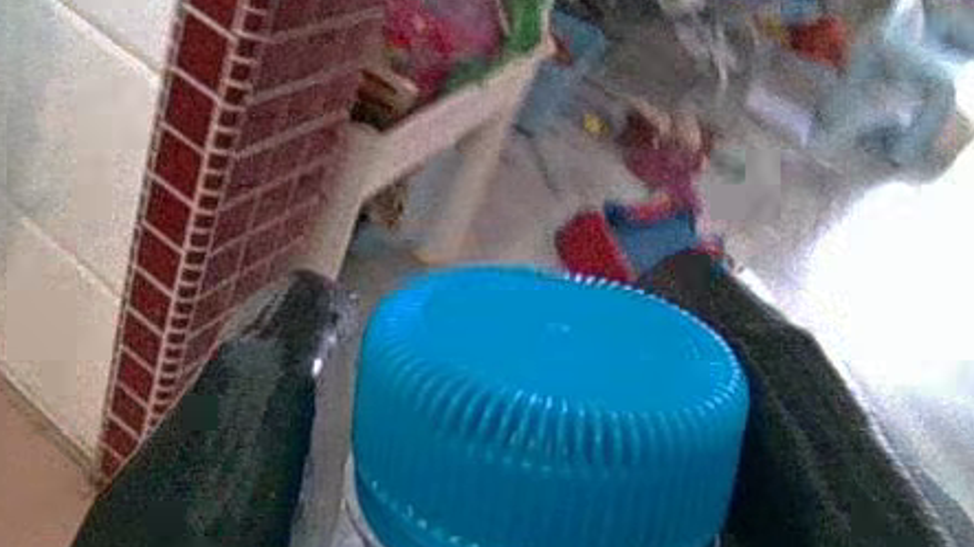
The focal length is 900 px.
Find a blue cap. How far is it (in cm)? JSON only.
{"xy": [548, 436], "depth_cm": 5.9}
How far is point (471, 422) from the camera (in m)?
0.061
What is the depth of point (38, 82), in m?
0.755
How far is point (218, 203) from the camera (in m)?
0.674
